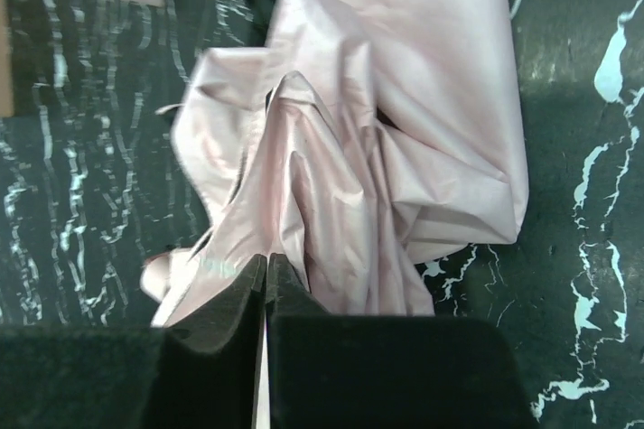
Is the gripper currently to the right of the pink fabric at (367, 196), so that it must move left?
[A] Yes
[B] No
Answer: [B] No
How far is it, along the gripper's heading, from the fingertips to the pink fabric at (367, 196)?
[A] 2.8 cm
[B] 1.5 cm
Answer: [B] 1.5 cm
